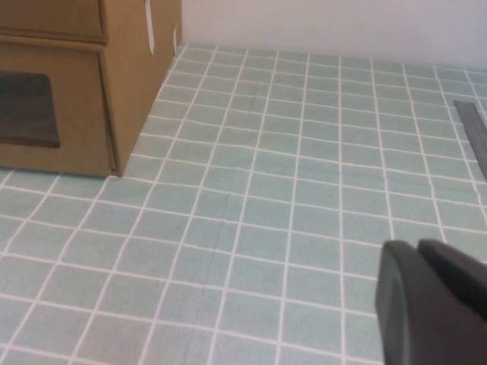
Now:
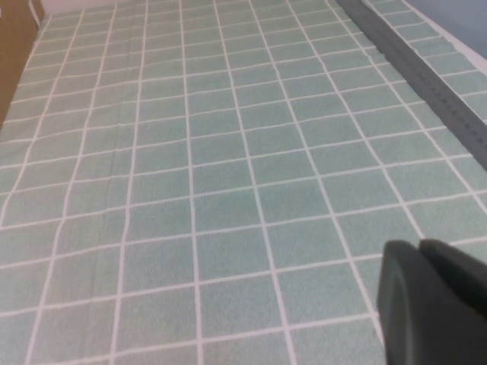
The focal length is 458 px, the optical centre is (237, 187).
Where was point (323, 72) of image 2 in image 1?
[430, 197]
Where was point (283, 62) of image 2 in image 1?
[393, 171]
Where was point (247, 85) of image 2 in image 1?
[354, 187]
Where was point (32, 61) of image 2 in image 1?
[163, 93]
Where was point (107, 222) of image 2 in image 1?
[205, 299]
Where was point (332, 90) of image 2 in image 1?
[435, 222]
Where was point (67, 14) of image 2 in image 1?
[201, 46]
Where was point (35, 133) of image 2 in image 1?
[156, 176]
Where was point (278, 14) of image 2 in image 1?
[398, 111]
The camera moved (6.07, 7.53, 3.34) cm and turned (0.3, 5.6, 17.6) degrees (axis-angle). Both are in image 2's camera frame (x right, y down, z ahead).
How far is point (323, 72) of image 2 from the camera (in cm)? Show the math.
Same point in image 1: (430, 197)
Lens distortion: small
With the camera's turn undone = (430, 197) rotated by (-0.3, -5.6, -17.6) degrees = (374, 149)
Disparity in y = 149 − 72 = 77 px
Pixels from centre = 149 − 187 = -38 px
Depth = (focal length × move down − pixels from centre × move ahead) / disparity = (458 × 7.53 − (-38) × 3.34) / 77 = (3448.74 − (-126.92)) / 77 = 3575.66 / 77 = 46.4 cm
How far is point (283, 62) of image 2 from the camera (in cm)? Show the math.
Same point in image 1: (393, 171)
Lens distortion: small
With the camera's turn undone = (393, 171) rotated by (-0.3, -5.6, -17.6) degrees = (334, 135)
Disparity in y = 135 − 62 = 73 px
Pixels from centre = 135 − 187 = -52 px
Depth = (focal length × move down − pixels from centre × move ahead) / disparity = (458 × 7.53 − (-52) × 3.34) / 73 = (3448.74 − (-173.68)) / 73 = 3622.42 / 73 = 49.6 cm
